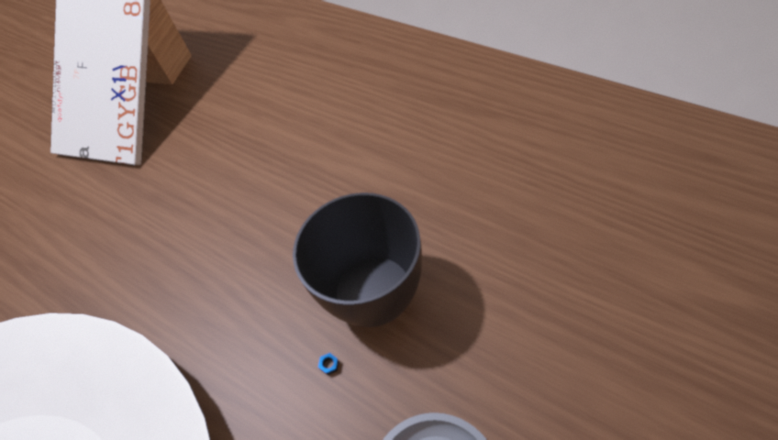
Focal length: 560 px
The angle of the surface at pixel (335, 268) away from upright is 20 degrees.
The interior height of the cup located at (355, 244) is 49 mm.
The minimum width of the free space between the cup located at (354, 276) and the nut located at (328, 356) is 19 mm.
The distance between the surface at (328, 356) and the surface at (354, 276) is 48 mm.
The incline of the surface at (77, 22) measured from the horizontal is 39 degrees.
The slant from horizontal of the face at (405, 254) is 73 degrees.
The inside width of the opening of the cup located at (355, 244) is 61 mm.
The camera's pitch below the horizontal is 55 degrees.
